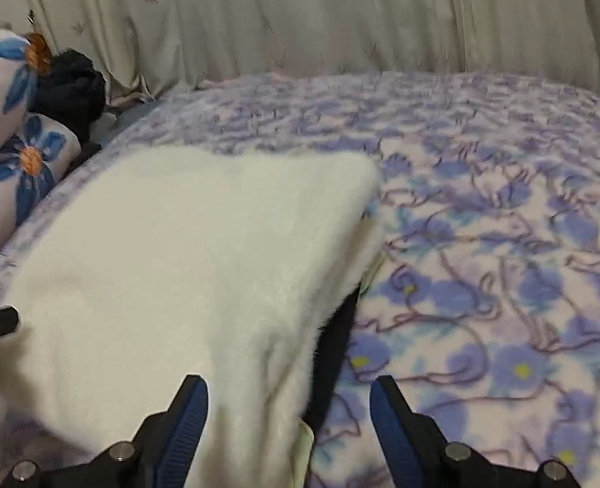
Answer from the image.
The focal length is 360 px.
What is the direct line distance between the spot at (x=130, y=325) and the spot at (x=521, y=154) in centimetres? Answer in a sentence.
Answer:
The distance is about 51.5 centimeters.
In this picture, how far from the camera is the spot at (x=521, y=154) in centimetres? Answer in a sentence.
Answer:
I'd estimate 42.6 centimeters.
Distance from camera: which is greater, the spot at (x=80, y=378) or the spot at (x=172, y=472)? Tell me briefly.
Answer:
Farther: the spot at (x=80, y=378)
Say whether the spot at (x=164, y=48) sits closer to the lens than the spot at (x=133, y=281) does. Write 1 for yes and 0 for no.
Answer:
0
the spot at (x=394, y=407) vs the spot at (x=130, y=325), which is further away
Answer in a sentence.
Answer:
It would be the spot at (x=130, y=325).
